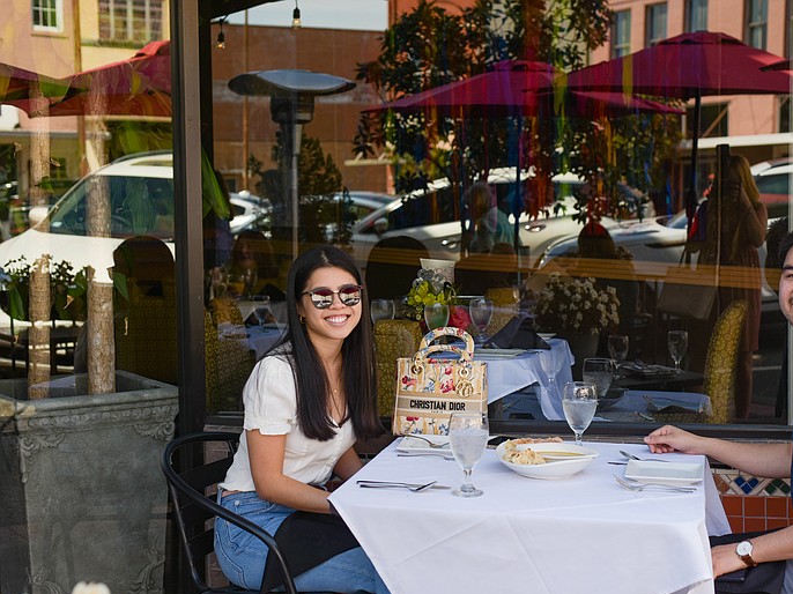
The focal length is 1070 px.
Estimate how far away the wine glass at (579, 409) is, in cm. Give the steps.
Edges: (579, 381), (579, 444)
Physical size ≈ 15.4 cm
Size in the image = 444 - 381 = 63 px
Distance = focal length · physical size / size in the image = 1070 · 15.4 / 63 = 261.6 cm
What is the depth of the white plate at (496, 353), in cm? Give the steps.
Edges: (474, 353), (522, 354)
Physical size ≈ 17.4 cm
Size in the image = √((522 - 474)² + (354 - 353)²) = 48 px
Distance = focal length · physical size / size in the image = 1070 · 17.4 / 48 = 387.9 cm
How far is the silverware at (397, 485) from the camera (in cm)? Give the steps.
Edges: (358, 485), (450, 487)
Physical size ≈ 19.4 cm
Size in the image = √((450 - 358)² + (487 - 485)²) = 92 px
Distance = focal length · physical size / size in the image = 1070 · 19.4 / 92 = 225.6 cm
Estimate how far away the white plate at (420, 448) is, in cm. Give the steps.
Edges: (396, 448), (451, 453)
Physical size ≈ 13.9 cm
Size in the image = √((451 - 396)² + (453 - 448)²) = 55 px
Distance = focal length · physical size / size in the image = 1070 · 13.9 / 55 = 270.4 cm
